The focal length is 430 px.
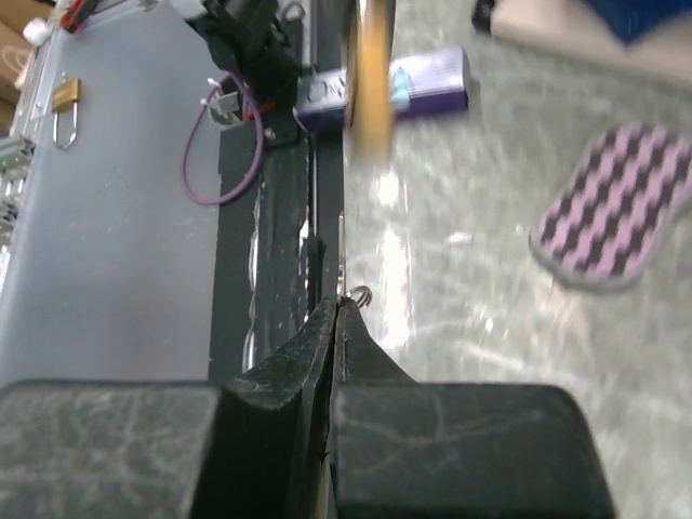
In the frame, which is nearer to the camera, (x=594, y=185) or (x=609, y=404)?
(x=609, y=404)

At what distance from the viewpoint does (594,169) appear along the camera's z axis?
36.6 cm

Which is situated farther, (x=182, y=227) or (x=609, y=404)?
(x=182, y=227)

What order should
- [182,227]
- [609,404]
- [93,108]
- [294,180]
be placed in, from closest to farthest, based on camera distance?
[609,404] < [294,180] < [182,227] < [93,108]

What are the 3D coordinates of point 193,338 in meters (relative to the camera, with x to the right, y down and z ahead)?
(-0.178, 0.091, 0.469)

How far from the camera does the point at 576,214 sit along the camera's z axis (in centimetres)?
35.6

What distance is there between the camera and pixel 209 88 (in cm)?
59.2

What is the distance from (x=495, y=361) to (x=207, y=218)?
1.196 feet

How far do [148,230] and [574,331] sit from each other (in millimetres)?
498

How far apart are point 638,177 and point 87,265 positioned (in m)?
0.640

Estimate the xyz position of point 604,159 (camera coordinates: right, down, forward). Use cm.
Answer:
(21.7, -8.4, 36.4)

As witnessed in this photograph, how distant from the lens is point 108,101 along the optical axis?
2.192 feet

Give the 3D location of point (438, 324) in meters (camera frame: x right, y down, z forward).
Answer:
(0.077, 0.062, 0.387)

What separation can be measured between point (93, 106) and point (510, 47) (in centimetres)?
63.0

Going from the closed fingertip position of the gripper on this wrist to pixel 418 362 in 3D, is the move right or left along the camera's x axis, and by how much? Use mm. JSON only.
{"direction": "right", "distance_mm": 64}

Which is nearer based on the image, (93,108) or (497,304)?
(497,304)

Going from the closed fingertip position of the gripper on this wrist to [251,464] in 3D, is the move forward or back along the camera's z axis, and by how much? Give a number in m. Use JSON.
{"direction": "back", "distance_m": 0.106}

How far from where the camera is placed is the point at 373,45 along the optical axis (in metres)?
0.108

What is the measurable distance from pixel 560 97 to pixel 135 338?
53.2 centimetres

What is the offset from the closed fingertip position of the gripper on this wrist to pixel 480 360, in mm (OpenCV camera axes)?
(114, 71, 216)

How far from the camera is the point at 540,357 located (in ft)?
1.147

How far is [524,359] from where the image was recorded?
35.3cm

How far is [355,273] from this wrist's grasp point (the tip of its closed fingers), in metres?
0.283

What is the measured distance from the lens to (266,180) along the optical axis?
505 millimetres

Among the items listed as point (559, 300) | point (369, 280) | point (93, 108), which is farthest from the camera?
point (93, 108)

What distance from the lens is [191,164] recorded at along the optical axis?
1.827 feet

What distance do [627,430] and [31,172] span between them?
0.858 m
